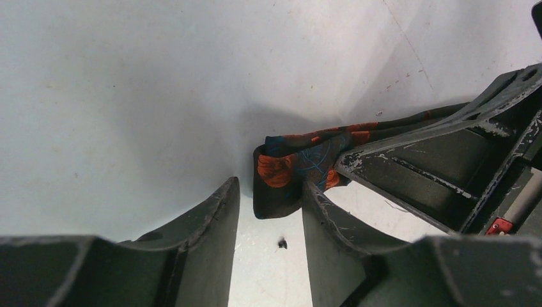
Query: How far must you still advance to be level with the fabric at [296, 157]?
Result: roughly 0.9 cm
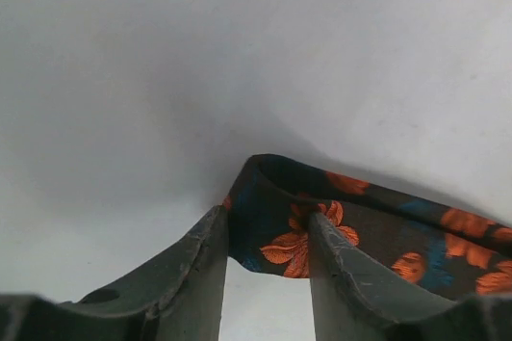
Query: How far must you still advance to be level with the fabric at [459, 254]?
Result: roughly 1.1 cm
